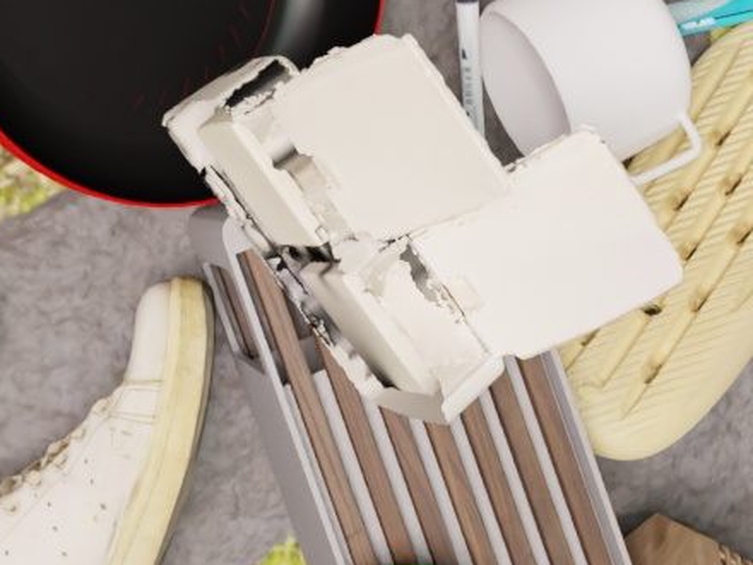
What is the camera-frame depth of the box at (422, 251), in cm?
54.6
